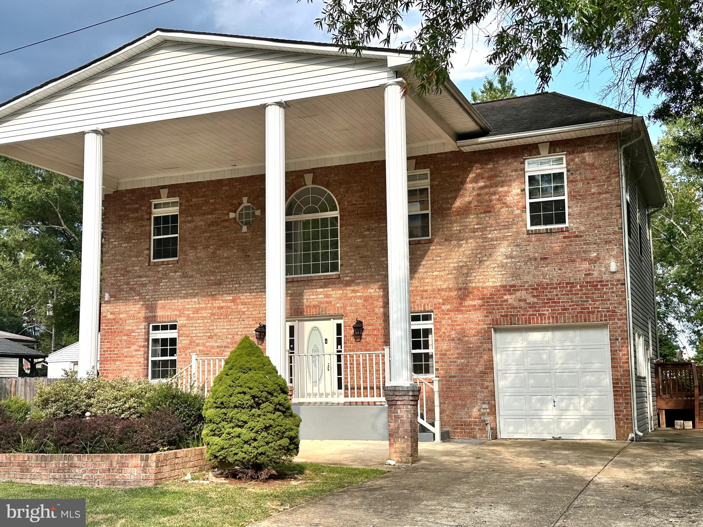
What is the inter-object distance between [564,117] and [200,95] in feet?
24.4

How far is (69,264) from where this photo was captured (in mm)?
33844

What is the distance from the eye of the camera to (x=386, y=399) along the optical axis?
1088 centimetres

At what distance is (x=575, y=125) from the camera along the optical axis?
14.0 m

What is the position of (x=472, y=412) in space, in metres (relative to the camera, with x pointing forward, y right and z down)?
(14.55, 2.48, 3.04)

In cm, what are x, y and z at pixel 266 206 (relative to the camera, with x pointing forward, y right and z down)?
(1239, -148, -99)

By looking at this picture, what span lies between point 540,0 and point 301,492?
6223 millimetres

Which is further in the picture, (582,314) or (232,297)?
(232,297)

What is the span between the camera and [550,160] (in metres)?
14.6

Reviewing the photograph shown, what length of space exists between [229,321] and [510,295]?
21.9ft

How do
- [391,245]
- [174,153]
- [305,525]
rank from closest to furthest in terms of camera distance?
[305,525], [391,245], [174,153]

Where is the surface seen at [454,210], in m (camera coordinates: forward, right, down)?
(15.15, 2.20, -1.13)

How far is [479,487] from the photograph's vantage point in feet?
27.8

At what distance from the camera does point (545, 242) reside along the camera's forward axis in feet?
47.1

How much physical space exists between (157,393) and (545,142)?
29.8 ft

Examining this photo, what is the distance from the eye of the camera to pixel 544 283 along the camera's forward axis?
14.3m

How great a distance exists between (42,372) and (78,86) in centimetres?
3613

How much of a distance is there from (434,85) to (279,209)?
134 inches

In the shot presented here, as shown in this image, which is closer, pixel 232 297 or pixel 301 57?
pixel 301 57

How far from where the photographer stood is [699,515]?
6.77 metres

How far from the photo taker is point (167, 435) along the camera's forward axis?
9445 mm

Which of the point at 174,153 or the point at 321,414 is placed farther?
the point at 174,153

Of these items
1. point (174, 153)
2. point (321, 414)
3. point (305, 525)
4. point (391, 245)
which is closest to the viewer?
point (305, 525)
